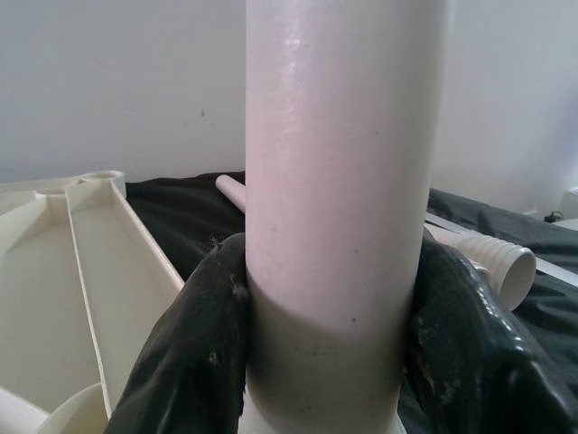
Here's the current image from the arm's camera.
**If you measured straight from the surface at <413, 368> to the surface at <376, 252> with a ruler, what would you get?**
about 0.025 meters

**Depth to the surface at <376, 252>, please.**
about 0.063 meters

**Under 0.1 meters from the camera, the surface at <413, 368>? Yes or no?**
yes

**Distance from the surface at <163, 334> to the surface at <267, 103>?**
about 0.042 meters

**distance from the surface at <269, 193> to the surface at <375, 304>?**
about 0.027 meters

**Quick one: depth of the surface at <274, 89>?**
about 0.063 meters

